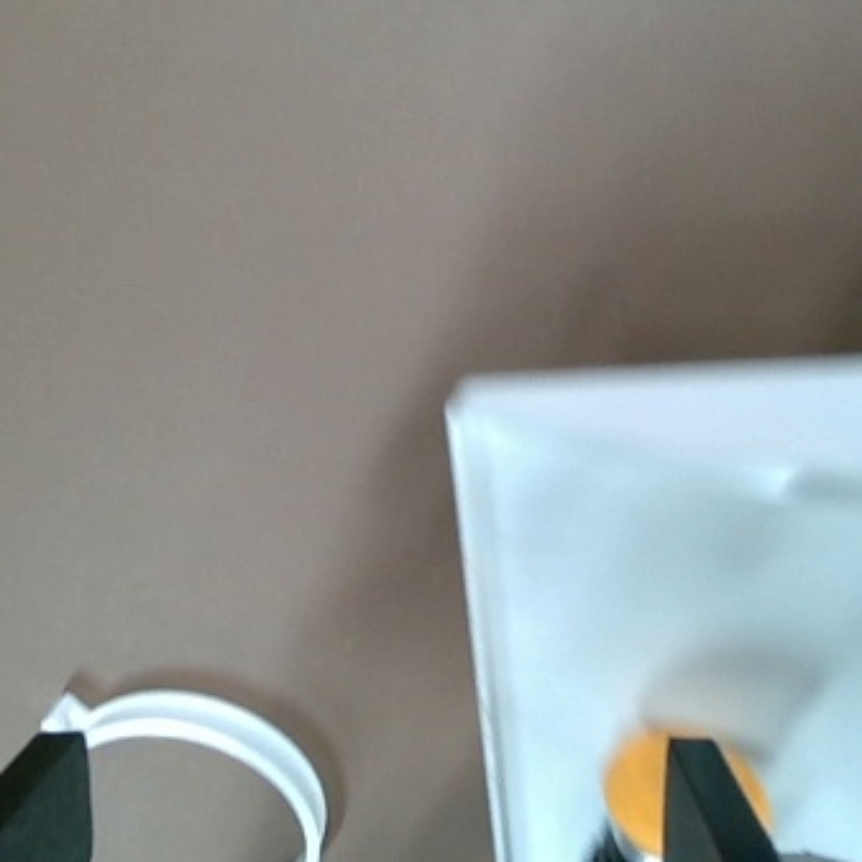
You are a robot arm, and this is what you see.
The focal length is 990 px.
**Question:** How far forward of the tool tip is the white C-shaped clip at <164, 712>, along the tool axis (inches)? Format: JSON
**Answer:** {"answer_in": 14.3}

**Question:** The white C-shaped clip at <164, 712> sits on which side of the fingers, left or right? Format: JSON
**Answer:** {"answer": "left"}

